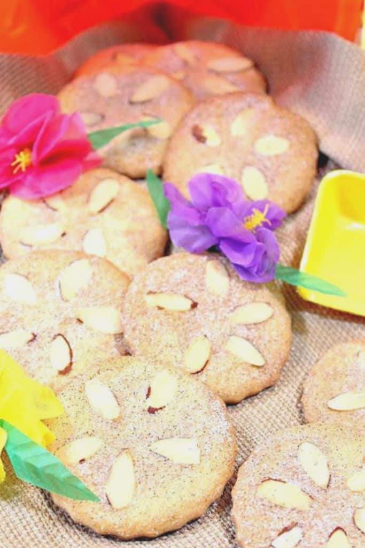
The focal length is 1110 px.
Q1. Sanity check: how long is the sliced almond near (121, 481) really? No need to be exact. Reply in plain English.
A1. Roughly 23 mm at its longest.

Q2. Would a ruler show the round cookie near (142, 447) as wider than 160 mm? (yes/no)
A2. No.

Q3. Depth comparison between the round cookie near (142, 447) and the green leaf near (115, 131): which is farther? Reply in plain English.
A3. I'd go with the green leaf.

